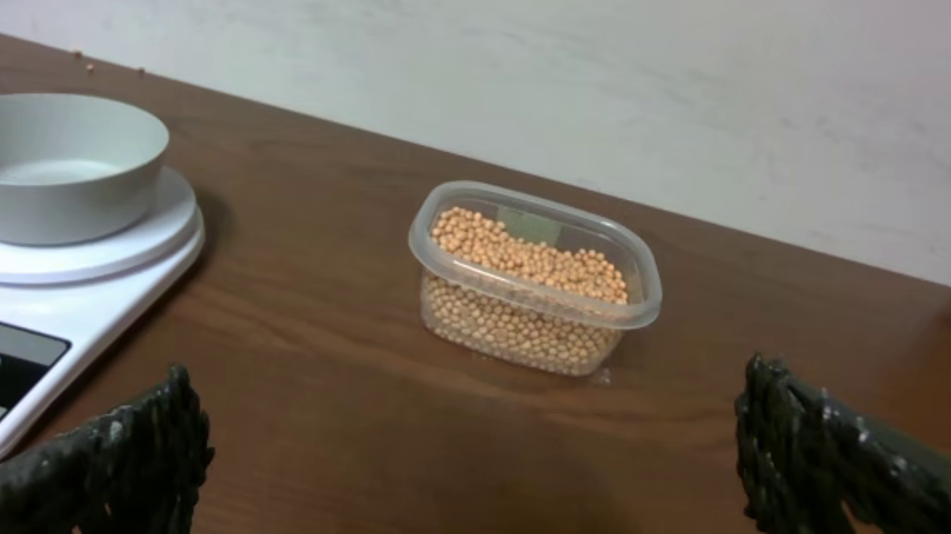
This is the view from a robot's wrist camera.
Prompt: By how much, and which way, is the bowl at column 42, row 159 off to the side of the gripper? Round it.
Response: Roughly 0.27 metres left.

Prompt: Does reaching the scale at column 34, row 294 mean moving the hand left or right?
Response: Left, that's it.

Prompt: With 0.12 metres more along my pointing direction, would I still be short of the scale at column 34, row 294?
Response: Yes

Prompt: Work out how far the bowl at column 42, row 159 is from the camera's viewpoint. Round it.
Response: Roughly 0.34 metres.

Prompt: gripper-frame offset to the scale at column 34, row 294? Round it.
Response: It's 0.22 metres left, 0.07 metres down and 0.17 metres forward in the gripper's frame.

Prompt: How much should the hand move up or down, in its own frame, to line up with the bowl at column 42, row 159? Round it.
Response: The up/down offset of the bowl at column 42, row 159 from the tool axis, in the tool frame, is 0.03 metres down.

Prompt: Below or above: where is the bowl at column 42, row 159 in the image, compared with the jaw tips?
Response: In the image, the bowl at column 42, row 159 is above the jaw tips.

